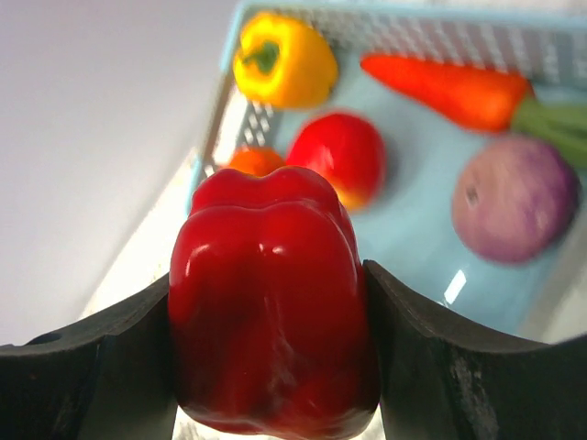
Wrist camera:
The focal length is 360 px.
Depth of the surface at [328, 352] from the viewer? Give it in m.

Roughly 0.098 metres.

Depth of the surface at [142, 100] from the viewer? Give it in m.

Roughly 0.405 metres.

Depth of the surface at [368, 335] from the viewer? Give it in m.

Roughly 0.109 metres.

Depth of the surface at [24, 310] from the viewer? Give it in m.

Roughly 0.618 metres.

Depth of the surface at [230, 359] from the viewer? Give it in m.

Roughly 0.097 metres.

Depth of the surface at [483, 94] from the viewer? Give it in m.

Roughly 0.222 metres.

